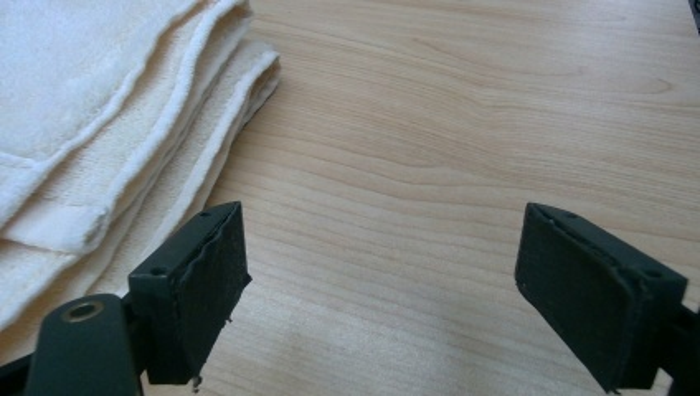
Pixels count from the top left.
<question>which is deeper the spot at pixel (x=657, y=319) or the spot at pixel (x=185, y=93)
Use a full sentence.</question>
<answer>Ranking the spot at pixel (x=657, y=319) and the spot at pixel (x=185, y=93) by depth, the farther comes out as the spot at pixel (x=185, y=93).</answer>
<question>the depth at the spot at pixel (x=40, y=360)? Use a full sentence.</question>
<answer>The range from the camera to the spot at pixel (x=40, y=360) is 50 mm.</answer>
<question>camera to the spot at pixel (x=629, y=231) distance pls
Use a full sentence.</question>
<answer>Looking through the camera, the spot at pixel (x=629, y=231) is about 140 mm away.</answer>
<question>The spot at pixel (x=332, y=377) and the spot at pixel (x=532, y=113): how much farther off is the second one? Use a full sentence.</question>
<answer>The range offset of the spot at pixel (x=532, y=113) beyond the spot at pixel (x=332, y=377) is 64 mm.</answer>
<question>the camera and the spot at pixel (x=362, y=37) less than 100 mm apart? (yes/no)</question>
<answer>No.</answer>
